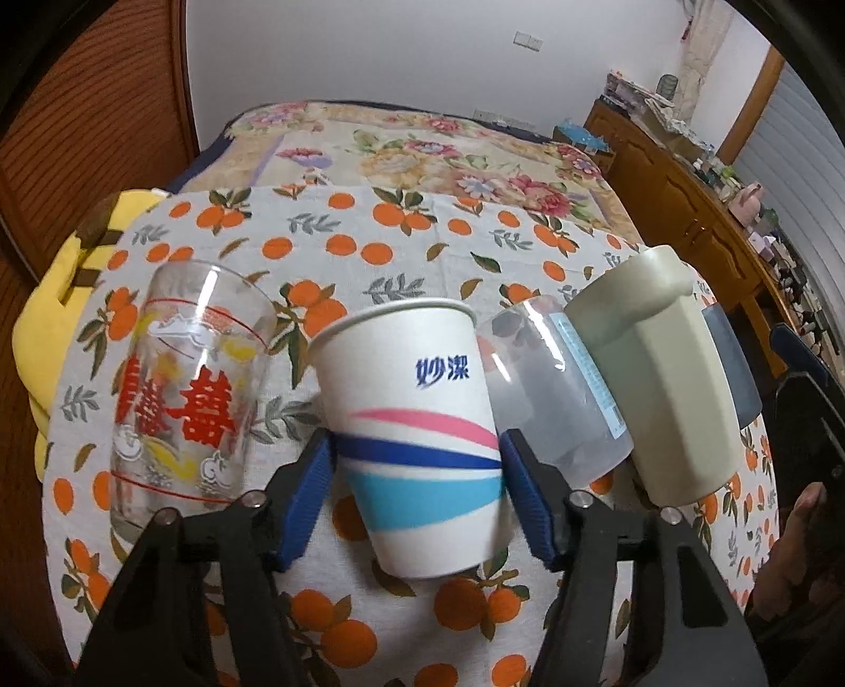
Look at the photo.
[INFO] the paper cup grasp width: 2 in
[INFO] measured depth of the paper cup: 4 in
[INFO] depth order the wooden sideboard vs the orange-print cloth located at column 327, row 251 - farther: the wooden sideboard
